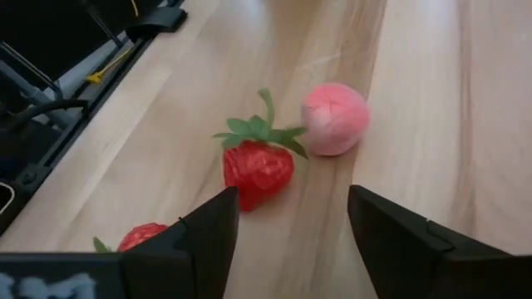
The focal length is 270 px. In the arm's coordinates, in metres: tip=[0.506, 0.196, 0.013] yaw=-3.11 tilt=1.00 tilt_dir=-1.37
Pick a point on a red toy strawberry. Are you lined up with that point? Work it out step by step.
Red toy strawberry: pixel (258, 161)
Going straight down, the gripper lands at: (298, 208)
Error right in the picture: about -0.013 m
Error up in the picture: about 0.013 m
Picture right, in the arm's axes = (cos(yaw), sin(yaw)) = (cos(-3.11), sin(-3.11)) = (-1.000, -0.032)
Picture up, in the arm's axes = (-sin(yaw), cos(yaw)) = (0.032, -1.000)
Move = error right * picture right + error up * picture up = -0.013 * (-1.000, -0.032) + 0.013 * (0.032, -1.000) = (0.013, -0.013) m
Goal = tip + move = (0.506, 0.196) + (0.013, -0.013) = (0.519, 0.183) m
Length of the move = sqrt(0.013^2 + (-0.013)^2) = 0.018 m
Lined up (within 0.02 m)? 0.018 < 0.02, so yes
